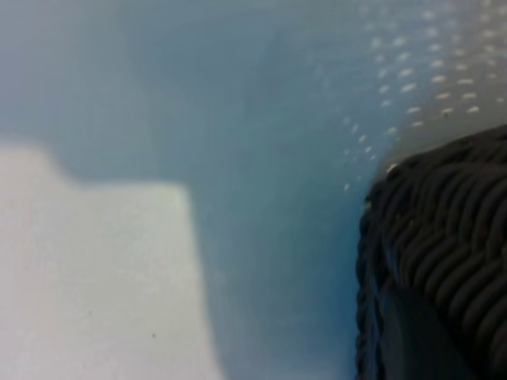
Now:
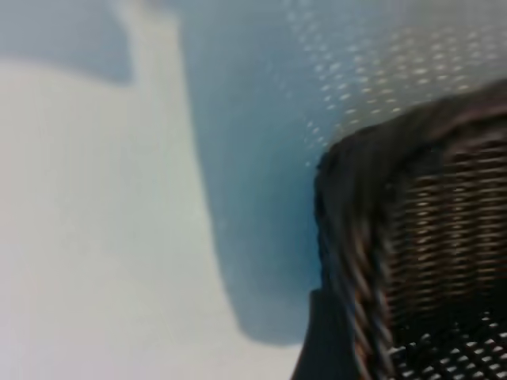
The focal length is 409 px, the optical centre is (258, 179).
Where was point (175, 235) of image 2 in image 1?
[157, 321]
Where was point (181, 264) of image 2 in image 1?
[163, 357]
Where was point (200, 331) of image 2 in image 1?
out of view
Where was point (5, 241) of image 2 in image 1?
out of view
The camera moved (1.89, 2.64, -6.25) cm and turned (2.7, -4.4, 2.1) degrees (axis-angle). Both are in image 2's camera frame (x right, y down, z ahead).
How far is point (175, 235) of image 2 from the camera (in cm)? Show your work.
In image 1: (157, 321)
Lens distortion: small
With the camera's turn undone = (157, 321) rotated by (-2.7, 4.4, -2.1) degrees = (194, 344)
Shift in y = 344 − 235 = 109 px
Pixels from centre = 344 − 179 = 165 px
Depth = (focal length × move down − pixels from centre × move ahead) ÷ shift = (409 × 2.64 − 165 × (-6.25)) ÷ 109 = (1079.76 − (-1031.25)) ÷ 109 = 2111.01 ÷ 109 = 19.4 cm
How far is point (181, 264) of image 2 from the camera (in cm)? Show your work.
In image 1: (163, 357)
Lens distortion: small
With the camera's turn undone = (163, 357) rotated by (-2.7, 4.4, -2.1) degrees = (201, 381)
Shift in y = 381 − 264 = 117 px
Pixels from centre = 381 − 179 = 202 px
Depth = (focal length × move down − pixels from centre × move ahead) ÷ shift = (409 × 2.64 − 202 × (-6.25)) ÷ 117 = (1079.76 − (-1262.5)) ÷ 117 = 2342.26 ÷ 117 = 20.0 cm
